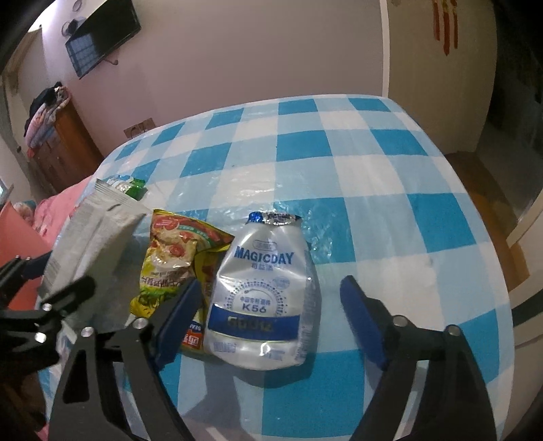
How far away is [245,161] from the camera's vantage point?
0.211 meters

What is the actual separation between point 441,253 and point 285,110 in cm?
26.7

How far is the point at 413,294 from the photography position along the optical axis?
0.345ft

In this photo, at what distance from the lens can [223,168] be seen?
212mm

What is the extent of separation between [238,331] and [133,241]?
0.152 meters

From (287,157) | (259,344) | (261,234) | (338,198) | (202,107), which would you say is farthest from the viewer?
(202,107)

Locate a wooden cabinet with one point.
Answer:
(61, 149)

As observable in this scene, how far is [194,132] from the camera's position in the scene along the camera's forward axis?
0.945 feet

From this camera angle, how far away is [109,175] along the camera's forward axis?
28.5 centimetres

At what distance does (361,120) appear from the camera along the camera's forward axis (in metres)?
0.230

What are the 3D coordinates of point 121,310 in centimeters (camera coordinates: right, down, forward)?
(-13.1, 7.3, 13.3)

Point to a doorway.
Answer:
(509, 101)

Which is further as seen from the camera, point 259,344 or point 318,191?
point 318,191

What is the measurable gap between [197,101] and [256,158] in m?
1.305

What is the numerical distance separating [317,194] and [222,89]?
1297mm

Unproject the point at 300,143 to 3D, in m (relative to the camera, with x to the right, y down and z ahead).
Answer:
(0.030, -0.089, 0.215)

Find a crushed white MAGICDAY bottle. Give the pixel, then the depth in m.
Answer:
(261, 295), 0.102 m

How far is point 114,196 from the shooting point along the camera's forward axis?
5.97 inches

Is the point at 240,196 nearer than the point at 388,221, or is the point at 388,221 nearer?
the point at 388,221

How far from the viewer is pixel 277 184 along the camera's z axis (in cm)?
18.2
